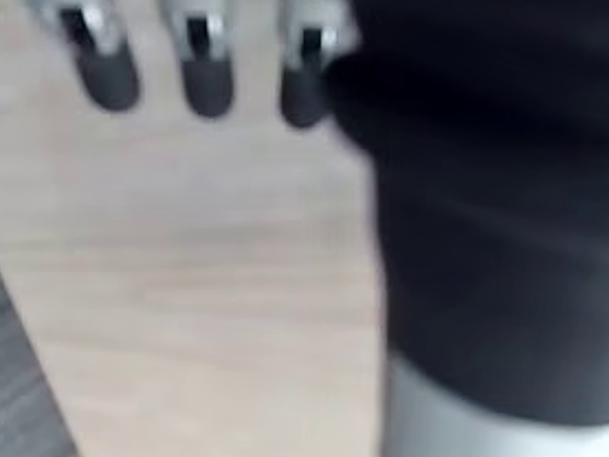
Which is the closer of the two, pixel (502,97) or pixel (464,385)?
pixel (502,97)
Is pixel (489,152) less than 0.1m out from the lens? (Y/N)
Y
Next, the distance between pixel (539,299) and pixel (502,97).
0.030m
